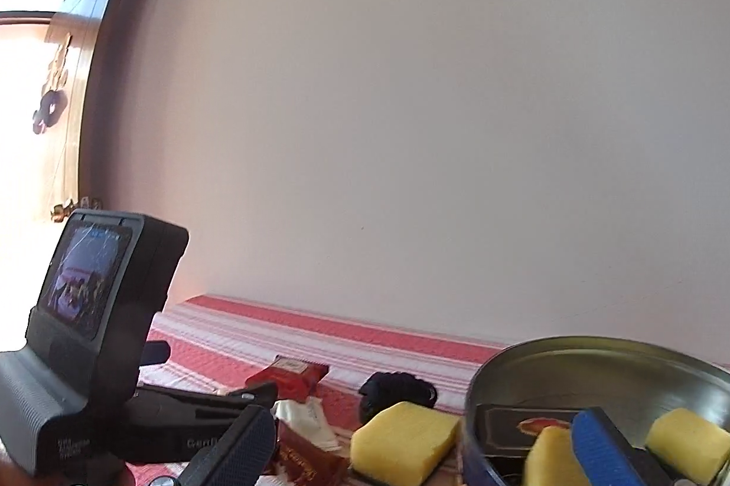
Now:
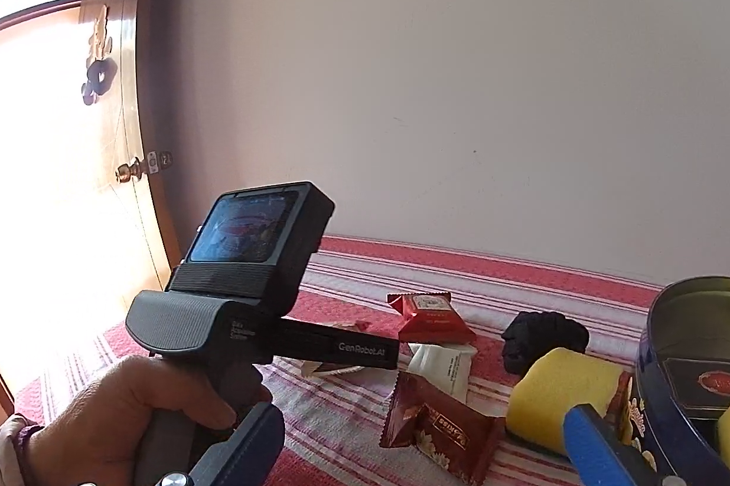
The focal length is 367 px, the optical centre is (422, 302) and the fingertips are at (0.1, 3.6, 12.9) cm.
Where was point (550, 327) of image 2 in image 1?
[398, 385]
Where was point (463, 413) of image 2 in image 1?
[313, 451]
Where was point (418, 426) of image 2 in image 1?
[274, 458]
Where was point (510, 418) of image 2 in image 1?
[353, 458]
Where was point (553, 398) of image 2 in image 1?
[390, 442]
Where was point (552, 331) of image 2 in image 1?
[399, 388]
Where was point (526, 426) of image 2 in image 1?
[366, 465]
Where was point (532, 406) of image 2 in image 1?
[371, 448]
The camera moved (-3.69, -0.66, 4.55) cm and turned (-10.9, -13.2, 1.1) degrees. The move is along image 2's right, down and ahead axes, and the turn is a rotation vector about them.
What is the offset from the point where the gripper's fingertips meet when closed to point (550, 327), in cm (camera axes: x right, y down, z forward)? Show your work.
In image 1: (398, 385)
Lens distortion: too large to triangulate
Depth ~ 24.8 cm
Right of the camera ~ 9.0 cm
Down from the camera ~ 1.7 cm
From the fingertips = (right, down, depth) - fingertips = (9.0, 1.7, 24.8) - (0.1, 3.6, 12.9) = (8.9, -1.9, 11.9) cm
Would closing now pinch that exact spot? no
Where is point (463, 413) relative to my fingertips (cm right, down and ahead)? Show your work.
In image 1: (313, 451)
Lens distortion: too large to triangulate
Depth ~ 19.2 cm
Right of the camera ~ 2.2 cm
Down from the camera ~ 6.0 cm
From the fingertips = (right, down, depth) - fingertips = (2.2, 6.0, 19.2) - (0.1, 3.6, 12.9) = (2.1, 2.4, 6.3) cm
Would closing now pinch that exact spot? no
